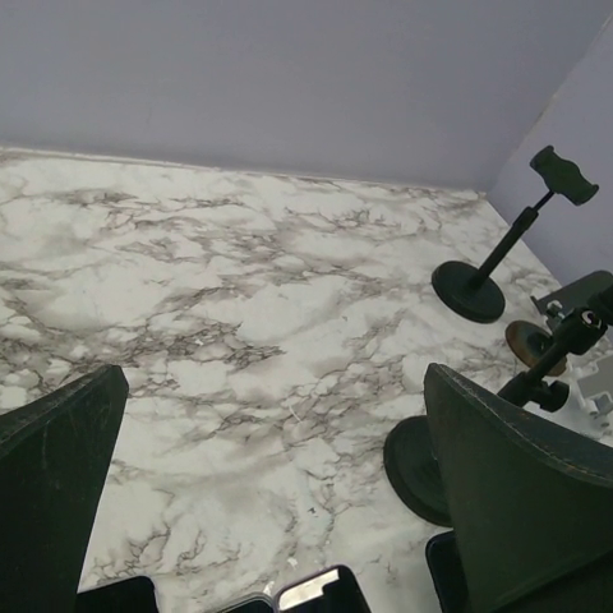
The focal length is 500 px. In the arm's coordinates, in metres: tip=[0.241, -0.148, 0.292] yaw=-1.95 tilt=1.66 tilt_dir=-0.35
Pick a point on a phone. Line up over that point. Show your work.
Phone: pixel (332, 590)
Where the gripper would land: below the image
Offset right in the image ≈ 0.131 m
Offset up in the image ≈ 0.031 m
Image right, in the arm's axes = (cos(yaw), sin(yaw)) = (cos(-1.95), sin(-1.95)) = (-0.370, -0.929)
Image up, in the arm's axes = (-sin(yaw), cos(yaw)) = (0.929, -0.370)
Move = offset right × image right + offset up × image up = 0.131 × (-0.370, -0.929) + 0.031 × (0.929, -0.370) = (-0.020, -0.133) m
New position = tip + move = (0.241, -0.148) + (-0.020, -0.133) = (0.221, -0.281) m
Distance to move = √((-0.020)² + (-0.133)²) = 0.134 m
Already lined up (within 0.02 m)? 0.134 ≥ 0.02, so no
